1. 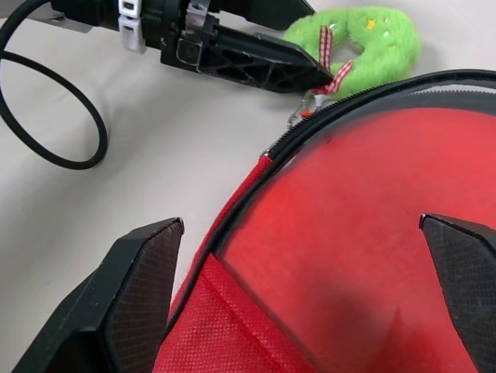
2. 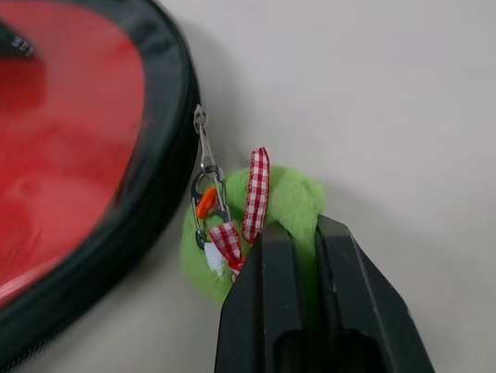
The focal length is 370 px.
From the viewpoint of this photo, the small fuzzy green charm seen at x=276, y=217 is 9.2 cm away.
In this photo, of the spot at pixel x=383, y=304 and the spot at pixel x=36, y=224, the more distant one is the spot at pixel x=36, y=224.
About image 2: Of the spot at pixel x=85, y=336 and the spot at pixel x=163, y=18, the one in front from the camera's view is the spot at pixel x=85, y=336.
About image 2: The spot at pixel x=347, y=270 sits 6.7 cm from the camera.
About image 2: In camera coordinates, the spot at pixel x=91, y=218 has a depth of 12.5 cm.
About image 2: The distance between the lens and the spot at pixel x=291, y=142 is 15.3 cm.
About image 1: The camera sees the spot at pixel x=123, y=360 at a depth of 6.5 cm.
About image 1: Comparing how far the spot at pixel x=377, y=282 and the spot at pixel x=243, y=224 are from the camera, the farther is the spot at pixel x=243, y=224.
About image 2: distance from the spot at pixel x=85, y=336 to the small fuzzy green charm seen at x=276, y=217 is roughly 8.0 cm
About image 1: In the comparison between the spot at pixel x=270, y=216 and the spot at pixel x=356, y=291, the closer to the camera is the spot at pixel x=356, y=291.
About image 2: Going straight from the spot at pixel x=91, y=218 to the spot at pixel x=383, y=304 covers 10.0 cm.
